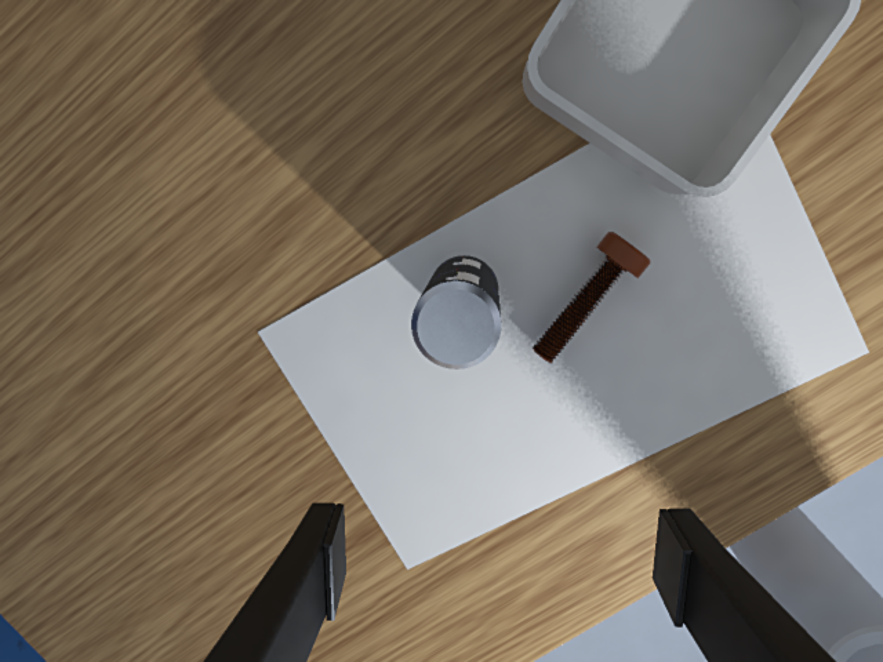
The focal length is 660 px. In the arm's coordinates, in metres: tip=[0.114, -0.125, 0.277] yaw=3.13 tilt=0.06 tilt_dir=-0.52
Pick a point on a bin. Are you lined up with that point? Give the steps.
Bin: at (680, 79)
Spot straight below the gripper: (494, 332)
Offset right in the picture ≈ 0.127 m
Offset up in the picture ≈ 0.155 m
Picture right, in the arm's axes = (cos(yaw), sin(yaw)) = (cos(3.13), sin(3.13)) = (-1.000, 0.012)
Picture up, in the arm's axes = (-sin(yaw), cos(yaw)) = (-0.012, -1.000)
Move = offset right * picture right + offset up * picture up = 0.127 * (-1.000, 0.012) + 0.155 * (-0.012, -1.000) = (-0.129, -0.153) m
Target = tip + move = (0.114, -0.125) + (-0.129, -0.153) = (-0.015, -0.278) m
Length of the move = sqrt((-0.129)^2 + (-0.153)^2) = 0.200 m
Lined up (within 0.02 m)? 0.200 >= 0.02, so no
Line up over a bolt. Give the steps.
Bolt: at (592, 293)
Spot straight below the gripper: (494, 332)
Offset right in the picture ≈ 0.072 m
Offset up in the picture ≈ 0.006 m
Picture right, in the arm's axes = (cos(yaw), sin(yaw)) = (cos(3.13), sin(3.13)) = (-1.000, 0.012)
Picture up, in the arm's axes = (-sin(yaw), cos(yaw)) = (-0.012, -1.000)
Move = offset right * picture right + offset up * picture up = 0.072 * (-1.000, 0.012) + 0.006 * (-0.012, -1.000) = (-0.072, -0.005) m
Target = tip + move = (0.114, -0.125) + (-0.072, -0.005) = (0.042, -0.130) m
Length of the move = sqrt((-0.072)^2 + (-0.005)^2) = 0.072 m
Lined up already (within 0.02 m)? 0.072 >= 0.02, so no
